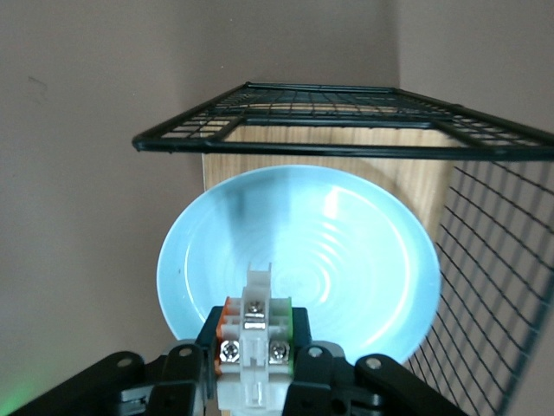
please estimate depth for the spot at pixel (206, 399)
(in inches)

around 4.9 inches

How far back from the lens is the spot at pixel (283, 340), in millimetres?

around 131 millimetres

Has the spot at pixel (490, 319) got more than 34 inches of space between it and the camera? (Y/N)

N

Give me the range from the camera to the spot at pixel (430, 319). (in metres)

around 0.217 metres

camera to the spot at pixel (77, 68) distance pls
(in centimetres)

around 34.4 centimetres

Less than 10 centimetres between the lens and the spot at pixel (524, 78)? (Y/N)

N

